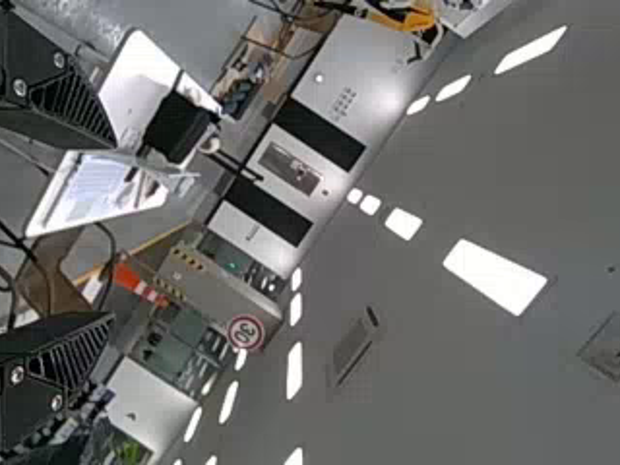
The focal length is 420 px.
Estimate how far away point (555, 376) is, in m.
1.889
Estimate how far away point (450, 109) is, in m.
6.416
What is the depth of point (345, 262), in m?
6.666
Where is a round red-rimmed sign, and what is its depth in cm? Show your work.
Position in the image: (245, 332)
Edges: (227, 332), (264, 332)
Size in pixels = 264 - 227 = 37 px
True size ≈ 44.3 cm
Depth = focal length · true size / size in pixels = 420 · 44.3 / 37 = 502.9 cm
